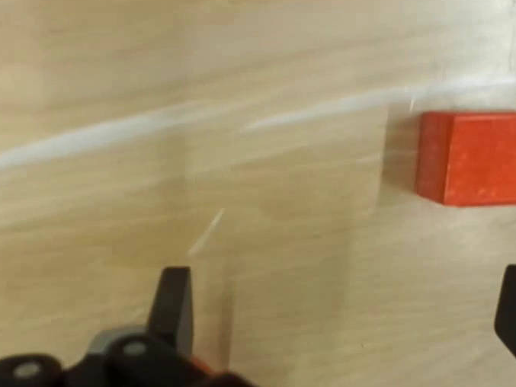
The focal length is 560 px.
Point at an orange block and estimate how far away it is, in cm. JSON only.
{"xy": [487, 151], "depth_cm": 16.9}
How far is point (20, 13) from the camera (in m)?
0.160
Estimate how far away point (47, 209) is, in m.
0.174
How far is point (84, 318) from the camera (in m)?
0.184
